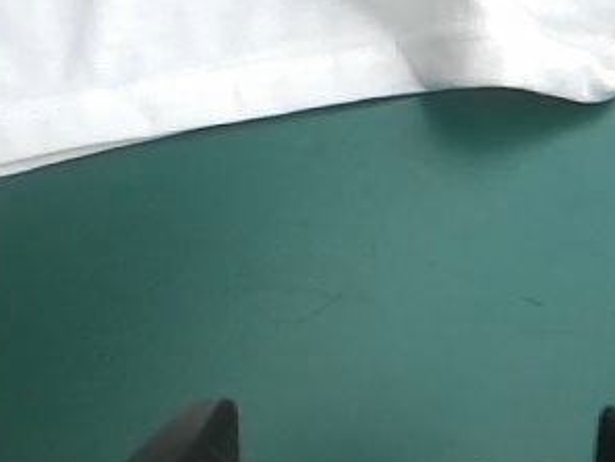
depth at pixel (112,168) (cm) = 33.8
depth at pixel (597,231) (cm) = 32.9
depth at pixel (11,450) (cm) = 31.7
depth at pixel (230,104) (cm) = 34.2
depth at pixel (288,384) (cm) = 32.0
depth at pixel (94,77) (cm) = 34.5
